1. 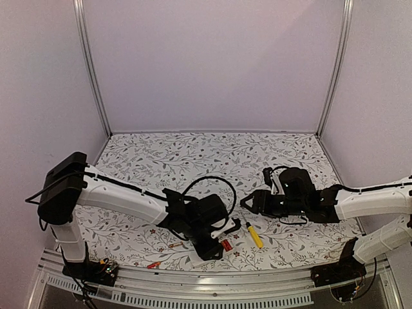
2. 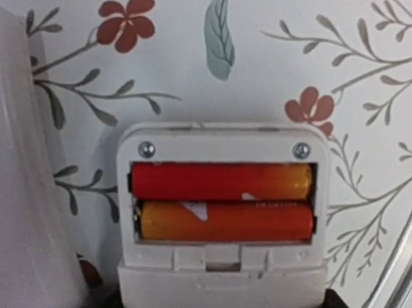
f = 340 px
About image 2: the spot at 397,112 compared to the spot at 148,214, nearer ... spot at 148,214
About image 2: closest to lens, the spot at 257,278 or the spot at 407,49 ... spot at 257,278
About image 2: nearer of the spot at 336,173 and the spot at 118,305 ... spot at 118,305
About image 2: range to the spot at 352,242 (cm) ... 11.2
